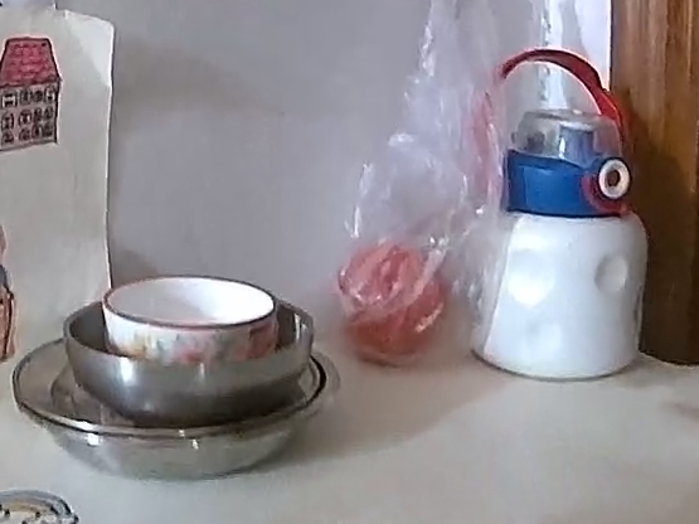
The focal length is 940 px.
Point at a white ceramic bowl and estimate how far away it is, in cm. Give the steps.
Location: (213, 330)
Edge pixels: (103, 319), (276, 319)
Span in the image = 276 - 103 = 173 px
Real span ≈ 8.3 cm
Distance = focal length × real span / span in the image = 940 × 8.3 / 173 = 45.1 cm
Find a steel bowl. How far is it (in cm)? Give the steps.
Location: (156, 393)
Edge pixels: (70, 365), (309, 364)
Span in the image = √((309 - 70)² + (365 - 364)²) = 239 px
Real span ≈ 11.5 cm
Distance = focal length × real span / span in the image = 940 × 11.5 / 239 = 45.2 cm
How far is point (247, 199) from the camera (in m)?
0.58
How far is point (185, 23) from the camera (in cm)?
52.6
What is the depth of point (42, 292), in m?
0.53
